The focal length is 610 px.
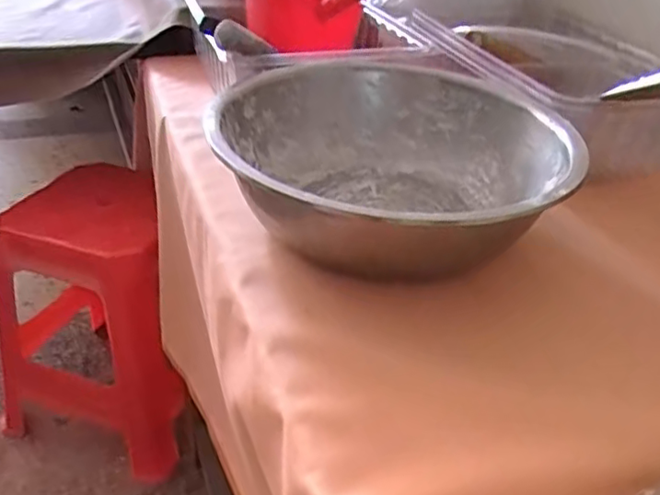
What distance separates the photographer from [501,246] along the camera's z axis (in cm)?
54.3

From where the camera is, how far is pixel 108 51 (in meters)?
1.048

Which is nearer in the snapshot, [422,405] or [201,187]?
[422,405]

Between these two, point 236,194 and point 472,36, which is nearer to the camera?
point 236,194

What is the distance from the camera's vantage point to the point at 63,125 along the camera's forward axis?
2542 mm

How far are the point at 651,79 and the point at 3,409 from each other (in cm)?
126.5

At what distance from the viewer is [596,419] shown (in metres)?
0.408

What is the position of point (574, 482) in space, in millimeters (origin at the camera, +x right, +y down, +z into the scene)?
(148, 142, 371)

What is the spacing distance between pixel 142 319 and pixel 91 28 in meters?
0.600

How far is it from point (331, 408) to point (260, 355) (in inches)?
2.86

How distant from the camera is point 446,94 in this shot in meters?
0.711

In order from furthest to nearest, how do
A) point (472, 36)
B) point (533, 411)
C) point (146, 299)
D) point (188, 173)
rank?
point (146, 299) → point (472, 36) → point (188, 173) → point (533, 411)

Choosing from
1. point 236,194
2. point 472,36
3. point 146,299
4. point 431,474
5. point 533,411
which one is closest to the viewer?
point 431,474

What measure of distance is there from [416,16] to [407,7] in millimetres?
80

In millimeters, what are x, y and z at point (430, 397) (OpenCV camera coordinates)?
(68, 101, 417)

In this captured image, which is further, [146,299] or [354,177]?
[146,299]

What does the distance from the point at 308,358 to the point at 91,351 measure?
3.583 ft

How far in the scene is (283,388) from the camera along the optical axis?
0.430 m

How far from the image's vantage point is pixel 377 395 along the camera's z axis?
0.424 metres

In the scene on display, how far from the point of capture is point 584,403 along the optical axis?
0.419 metres

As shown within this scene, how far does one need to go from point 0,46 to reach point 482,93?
2.594 feet

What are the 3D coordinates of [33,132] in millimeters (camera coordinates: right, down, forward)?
(-1143, -442, 2368)

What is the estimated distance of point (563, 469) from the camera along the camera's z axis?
1.235ft
